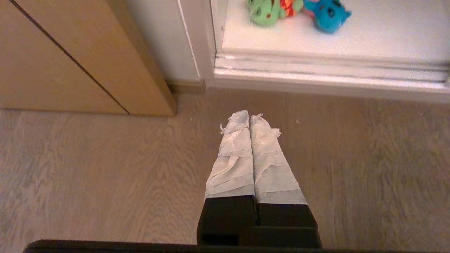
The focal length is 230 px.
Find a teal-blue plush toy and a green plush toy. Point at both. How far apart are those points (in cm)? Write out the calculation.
Teal-blue plush toy: at (332, 15), depth ≈ 69.7 cm
Green plush toy: at (268, 10), depth ≈ 71.4 cm
Offset across the image ≈ 19.5 cm
Depth offset = 71.4 − 69.7 = 1.7 cm
Total distance = √(offset across the image² + depth offset²) = √(19.5² + 1.7²) = 19.6 cm
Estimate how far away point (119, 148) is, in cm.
72.7
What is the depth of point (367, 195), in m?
0.647
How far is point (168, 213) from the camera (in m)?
0.654
